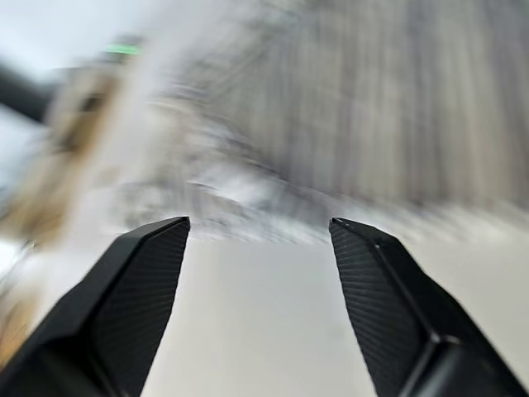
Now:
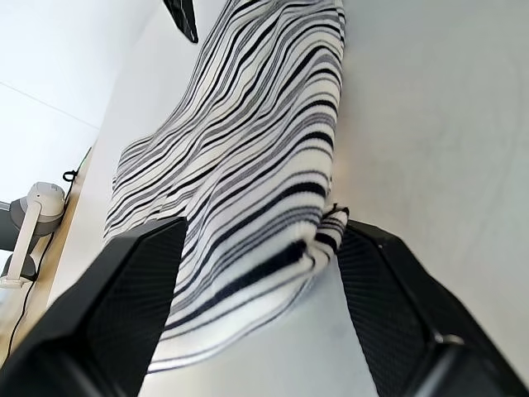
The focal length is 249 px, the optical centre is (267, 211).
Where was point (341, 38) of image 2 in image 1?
out of view
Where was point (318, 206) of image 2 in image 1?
moved
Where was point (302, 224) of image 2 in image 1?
moved
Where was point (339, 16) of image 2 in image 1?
out of view
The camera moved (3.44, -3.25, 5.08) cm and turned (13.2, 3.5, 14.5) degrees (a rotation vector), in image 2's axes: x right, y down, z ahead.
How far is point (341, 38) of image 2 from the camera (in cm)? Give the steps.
Match in image 1: out of view, so can't triangulate
Depth by eye ≈ 12.7 cm
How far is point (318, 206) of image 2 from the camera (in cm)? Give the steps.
Match in image 1: it moved, so can't triangulate
Depth by eye ≈ 8.5 cm
